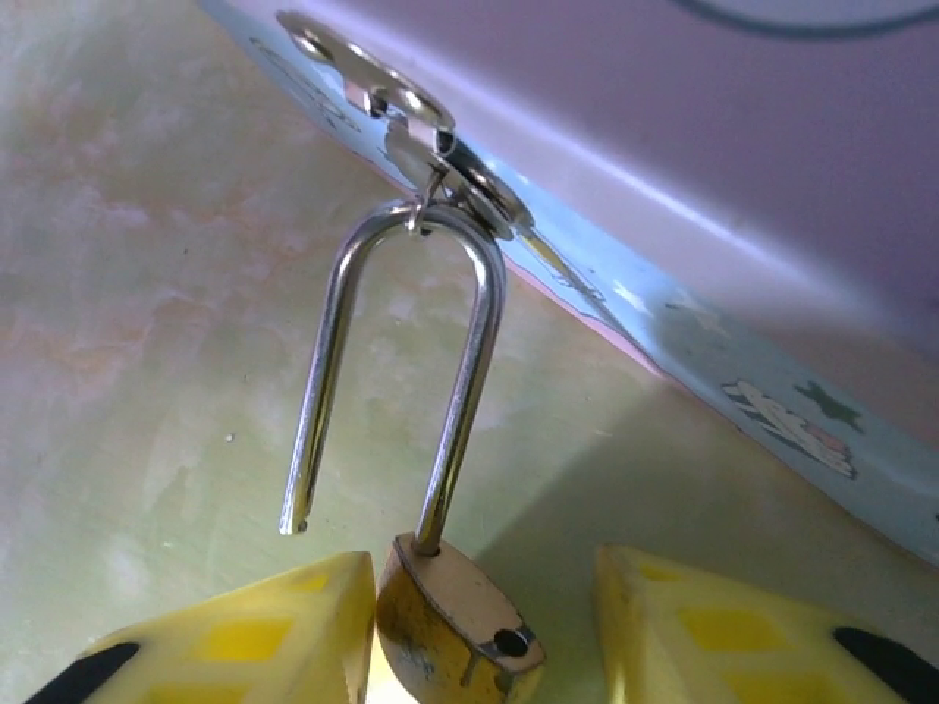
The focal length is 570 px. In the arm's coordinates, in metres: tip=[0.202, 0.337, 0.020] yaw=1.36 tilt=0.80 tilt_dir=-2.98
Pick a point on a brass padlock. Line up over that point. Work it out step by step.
Brass padlock: at (448, 634)
Going straight down, the gripper lands at: (484, 576)
Gap right in the picture ~ 0.000 m
Gap up in the picture ~ -0.006 m
Picture right, in the arm's axes = (cos(yaw), sin(yaw)) = (cos(1.36), sin(1.36)) = (0.209, 0.978)
Picture up, in the arm's axes = (-sin(yaw), cos(yaw)) = (-0.978, 0.209)
Move = gap right * picture right + gap up * picture up = 0.000 * (0.209, 0.978) + (-0.006) * (-0.978, 0.209) = (0.006, -0.001) m
New position = tip + move = (0.202, 0.337) + (0.006, -0.001) = (0.208, 0.336) m
Distance to move = sqrt(0.006**2 + (-0.001)**2) = 0.006 m
Lined up already (within 0.02 m)? 0.006 < 0.02, so yes
